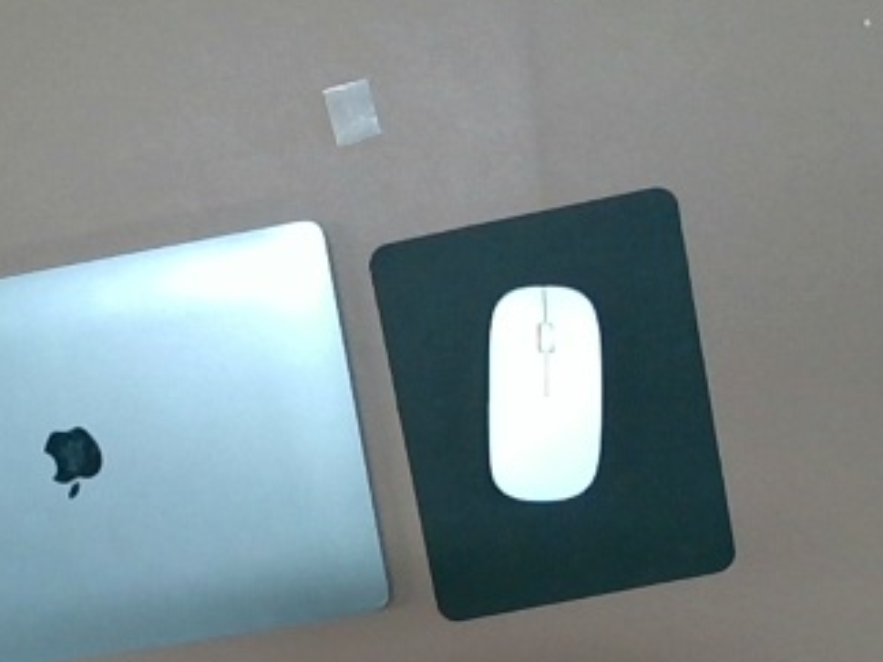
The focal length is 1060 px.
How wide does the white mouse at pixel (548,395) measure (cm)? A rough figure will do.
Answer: 6 centimetres
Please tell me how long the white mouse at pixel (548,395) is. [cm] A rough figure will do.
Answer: 11 centimetres
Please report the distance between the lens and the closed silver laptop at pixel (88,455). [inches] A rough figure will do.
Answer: 22 inches
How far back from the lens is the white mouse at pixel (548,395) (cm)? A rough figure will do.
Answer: 56 centimetres
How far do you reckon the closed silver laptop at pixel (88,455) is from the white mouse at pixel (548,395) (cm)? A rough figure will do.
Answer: 25 centimetres
